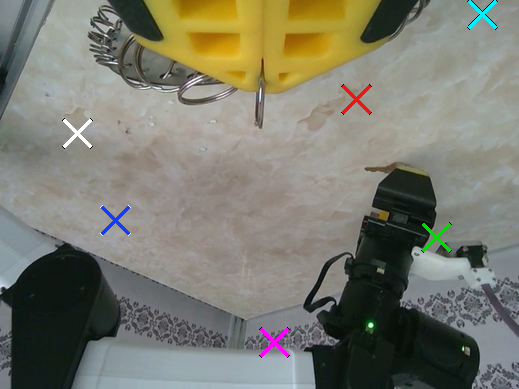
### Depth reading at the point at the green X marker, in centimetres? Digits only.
54.6

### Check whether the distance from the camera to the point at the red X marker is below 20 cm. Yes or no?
No

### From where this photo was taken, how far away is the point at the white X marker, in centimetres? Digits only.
43.5

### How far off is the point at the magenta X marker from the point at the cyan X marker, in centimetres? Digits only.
83.6

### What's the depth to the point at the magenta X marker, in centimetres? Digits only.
86.8

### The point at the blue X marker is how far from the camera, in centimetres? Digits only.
58.9

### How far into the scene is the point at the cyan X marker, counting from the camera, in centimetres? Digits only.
28.5

